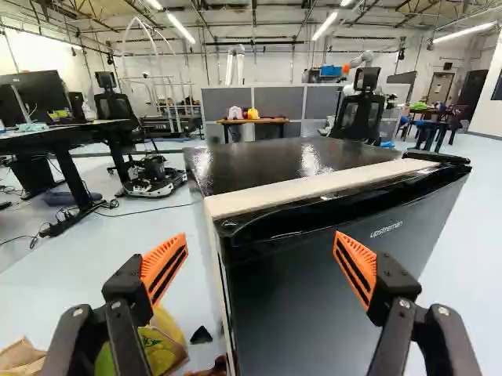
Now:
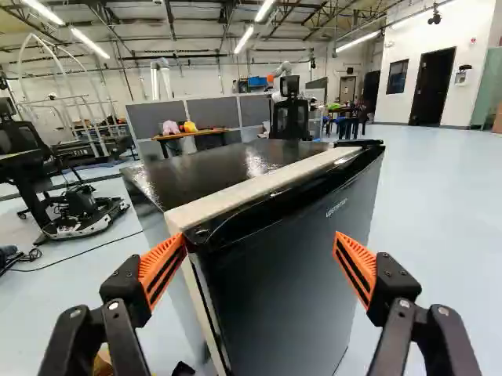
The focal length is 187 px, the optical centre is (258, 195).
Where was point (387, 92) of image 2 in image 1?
[493, 97]
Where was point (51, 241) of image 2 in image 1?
[127, 196]
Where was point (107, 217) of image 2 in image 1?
[170, 185]
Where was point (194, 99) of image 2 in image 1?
[261, 87]
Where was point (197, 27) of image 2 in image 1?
[278, 13]
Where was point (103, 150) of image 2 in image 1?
[178, 126]
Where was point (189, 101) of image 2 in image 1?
[256, 88]
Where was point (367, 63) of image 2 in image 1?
[472, 60]
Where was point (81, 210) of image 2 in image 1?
[153, 175]
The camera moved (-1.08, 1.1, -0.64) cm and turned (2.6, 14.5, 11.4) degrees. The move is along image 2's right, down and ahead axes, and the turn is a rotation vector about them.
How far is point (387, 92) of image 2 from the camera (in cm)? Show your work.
Same point in image 1: (493, 97)
Lens distortion: too large to triangulate
Depth by eye ≈ 641.0 cm
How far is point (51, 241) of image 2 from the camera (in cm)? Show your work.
Same point in image 1: (127, 196)
Lens distortion: too large to triangulate
Depth by eye ≈ 160.2 cm
